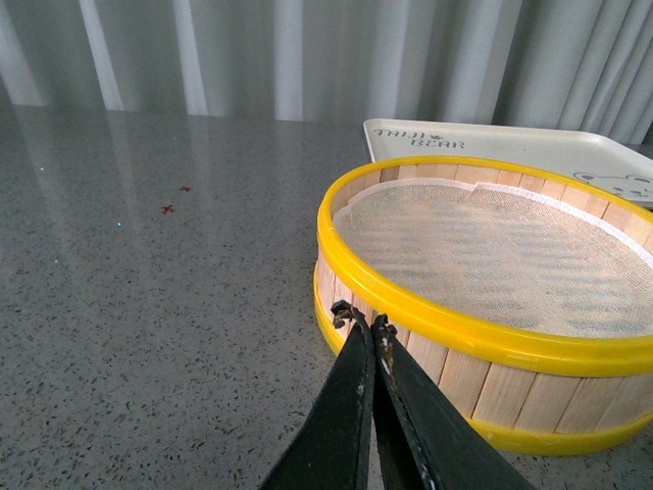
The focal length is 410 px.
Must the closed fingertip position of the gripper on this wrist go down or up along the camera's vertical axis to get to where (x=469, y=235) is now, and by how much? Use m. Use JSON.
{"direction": "up", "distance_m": 0.034}

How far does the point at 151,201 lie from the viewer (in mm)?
396

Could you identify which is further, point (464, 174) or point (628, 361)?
point (464, 174)

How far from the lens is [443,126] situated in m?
0.670

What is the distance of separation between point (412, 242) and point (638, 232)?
0.495 ft

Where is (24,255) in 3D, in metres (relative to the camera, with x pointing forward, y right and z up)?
(0.309, -0.231, -0.003)

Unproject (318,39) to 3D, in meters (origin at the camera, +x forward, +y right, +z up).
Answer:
(0.619, -0.011, 0.324)

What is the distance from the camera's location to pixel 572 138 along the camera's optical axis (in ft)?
2.184

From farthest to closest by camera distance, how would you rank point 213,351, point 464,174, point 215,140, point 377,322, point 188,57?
point 188,57 → point 215,140 → point 464,174 → point 213,351 → point 377,322

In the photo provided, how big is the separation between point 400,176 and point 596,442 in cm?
22.1

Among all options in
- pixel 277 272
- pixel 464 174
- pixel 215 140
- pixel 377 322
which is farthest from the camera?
pixel 215 140

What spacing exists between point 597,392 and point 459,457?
0.478 ft

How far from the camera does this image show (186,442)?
18.5cm

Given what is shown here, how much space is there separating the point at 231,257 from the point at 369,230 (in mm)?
110

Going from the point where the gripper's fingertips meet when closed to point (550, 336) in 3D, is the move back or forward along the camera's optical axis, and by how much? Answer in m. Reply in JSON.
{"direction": "forward", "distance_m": 0.058}

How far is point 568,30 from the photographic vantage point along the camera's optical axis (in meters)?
0.588

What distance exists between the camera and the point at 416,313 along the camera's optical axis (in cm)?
17.6

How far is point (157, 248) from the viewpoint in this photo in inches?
12.79

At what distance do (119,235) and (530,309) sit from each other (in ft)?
1.027

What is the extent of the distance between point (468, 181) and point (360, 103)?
0.394m

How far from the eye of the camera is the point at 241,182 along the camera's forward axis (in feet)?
1.462

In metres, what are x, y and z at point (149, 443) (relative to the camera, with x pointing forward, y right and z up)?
(0.184, -0.080, -0.087)

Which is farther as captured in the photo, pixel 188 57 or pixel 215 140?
pixel 188 57

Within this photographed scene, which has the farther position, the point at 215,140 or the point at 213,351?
the point at 215,140

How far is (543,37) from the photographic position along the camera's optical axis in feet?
2.015

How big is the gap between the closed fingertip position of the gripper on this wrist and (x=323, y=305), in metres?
0.142

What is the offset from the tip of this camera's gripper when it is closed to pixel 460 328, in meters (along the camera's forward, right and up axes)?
(0.065, 0.046, -0.010)
